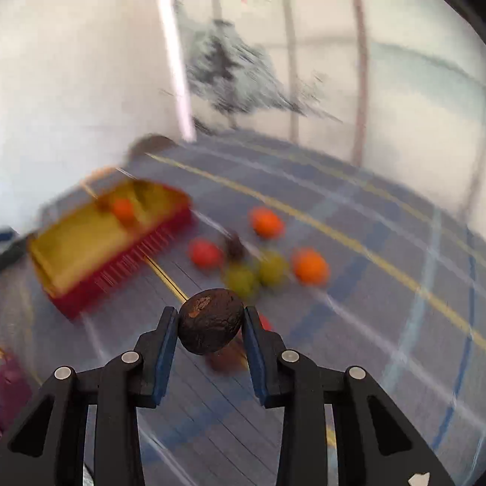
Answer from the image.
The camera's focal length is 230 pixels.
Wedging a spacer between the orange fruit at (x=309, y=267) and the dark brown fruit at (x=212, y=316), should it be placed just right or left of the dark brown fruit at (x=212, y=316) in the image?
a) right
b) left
a) right
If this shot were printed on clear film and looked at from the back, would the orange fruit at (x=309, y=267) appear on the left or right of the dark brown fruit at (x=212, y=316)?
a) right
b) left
b) left
